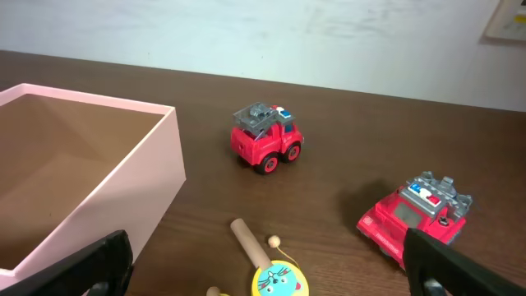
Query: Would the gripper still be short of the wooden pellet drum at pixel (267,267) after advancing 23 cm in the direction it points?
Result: No.
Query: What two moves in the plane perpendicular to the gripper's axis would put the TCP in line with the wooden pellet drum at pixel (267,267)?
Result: Right 0.6 cm / down 13.0 cm.
